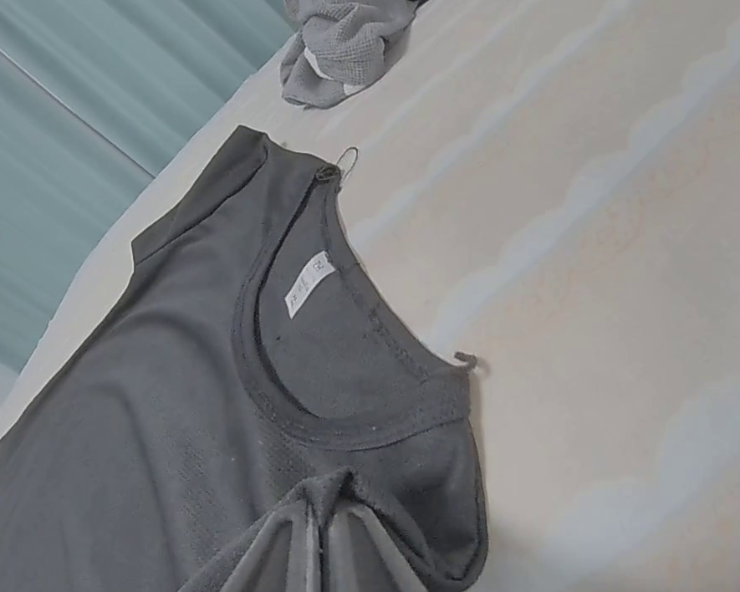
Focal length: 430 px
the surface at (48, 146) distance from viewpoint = 54.9 inches
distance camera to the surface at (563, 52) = 7.1 inches
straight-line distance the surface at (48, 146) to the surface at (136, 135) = 15.7 inches
